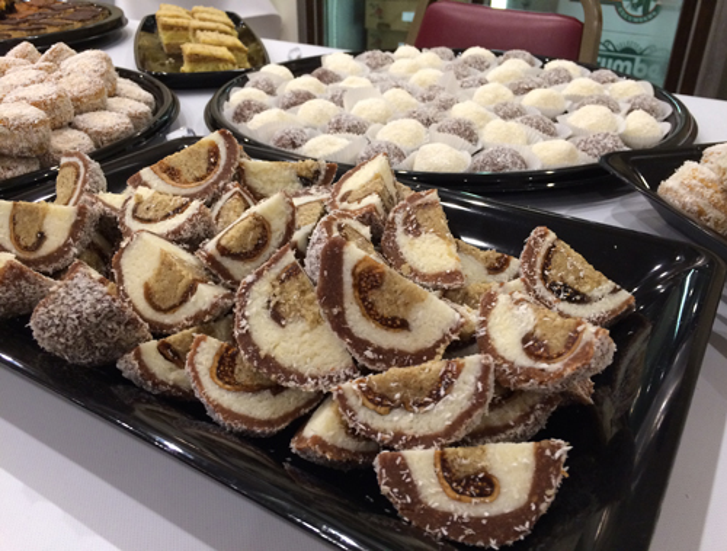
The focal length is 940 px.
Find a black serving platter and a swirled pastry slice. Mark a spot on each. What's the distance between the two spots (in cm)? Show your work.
Black serving platter: pixel (471, 182), depth ≈ 67.7 cm
Swirled pastry slice: pixel (419, 401), depth ≈ 46.1 cm
Gap across the image ≈ 13.9 cm
Depth gap = 67.7 − 46.1 = 21.6 cm
Total distance = √(gap across the image² + depth gap²) = √(13.9² + 21.6²) = 25.7 cm
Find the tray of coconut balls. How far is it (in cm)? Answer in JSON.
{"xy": [454, 115], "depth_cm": 83.0}
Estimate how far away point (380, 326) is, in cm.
48.5
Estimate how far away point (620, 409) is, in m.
0.481
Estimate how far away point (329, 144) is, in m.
0.751
